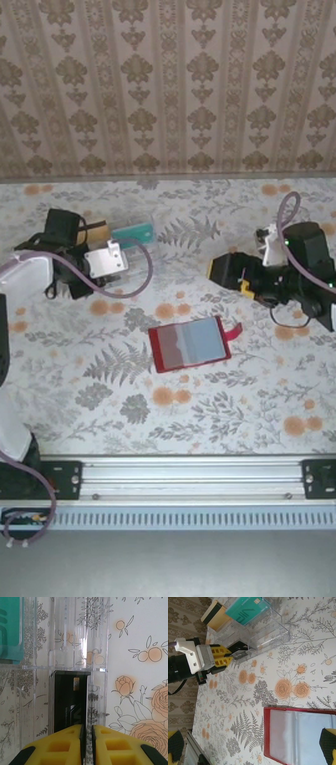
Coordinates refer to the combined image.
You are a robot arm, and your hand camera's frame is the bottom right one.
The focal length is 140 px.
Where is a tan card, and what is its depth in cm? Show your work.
Position in the image: (215, 615)
Opposite edges: (207, 609), (226, 623)
Apparent span = √((226 - 207)² + (623 - 609)²) = 24 px
True span ≈ 5.5 cm
Depth = focal length × true span / apparent span = 140 × 5.5 / 24 = 32.1 cm
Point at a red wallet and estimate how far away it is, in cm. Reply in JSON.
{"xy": [303, 731], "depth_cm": 23.4}
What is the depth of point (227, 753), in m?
0.419
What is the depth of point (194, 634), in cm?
70.2
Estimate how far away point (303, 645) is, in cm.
26.0
